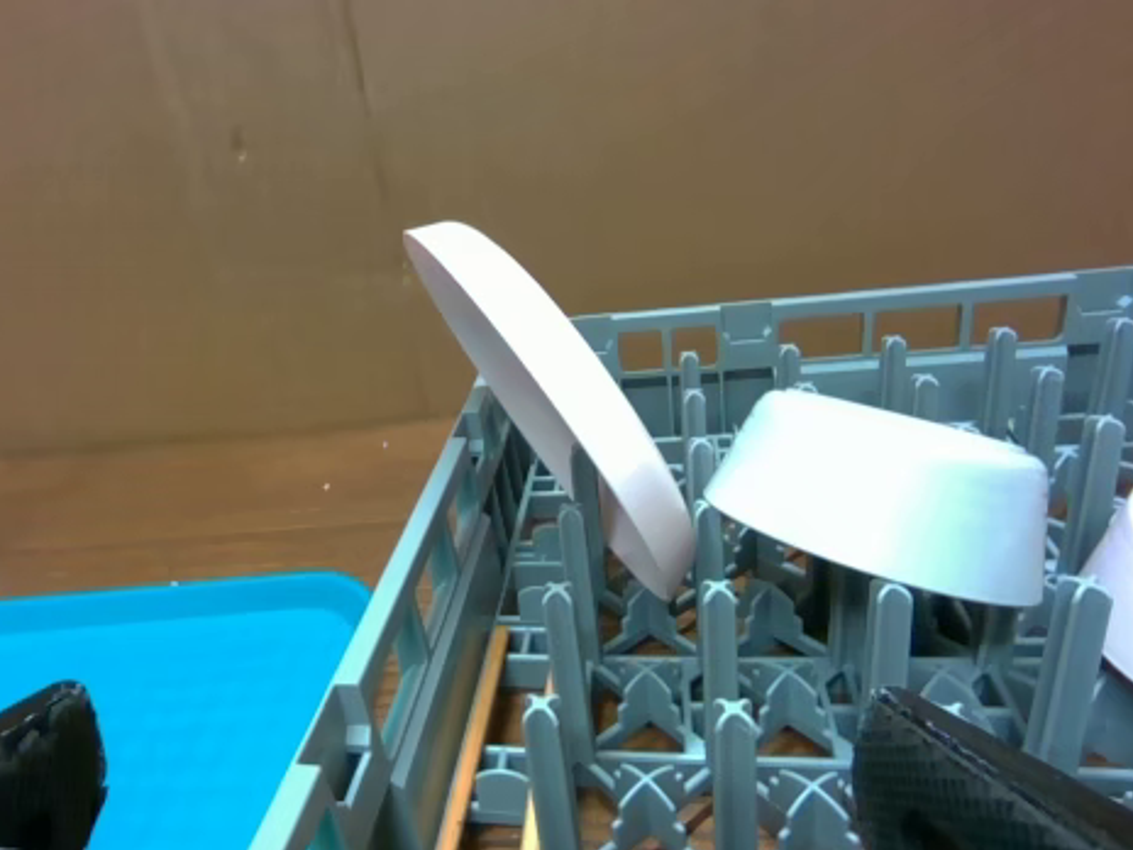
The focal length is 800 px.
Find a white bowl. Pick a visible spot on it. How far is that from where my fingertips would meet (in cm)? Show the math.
Where the fingertips would meet: at (472, 728), depth ≈ 9.5 cm
White bowl: at (890, 492), depth ≈ 24.8 cm
Forward = object depth − fingertip depth = 24.8 − 9.5 = 15.3 cm
Right of the fingertips ≈ 13.1 cm
Down from the fingertips ≈ -1.7 cm
Total distance = √(forward² + right² + down²) = √(15.3² + 13.1² + (-1.7)²) = 20.2 cm
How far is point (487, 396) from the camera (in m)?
0.418
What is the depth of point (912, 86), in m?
0.507
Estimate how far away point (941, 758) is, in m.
0.078
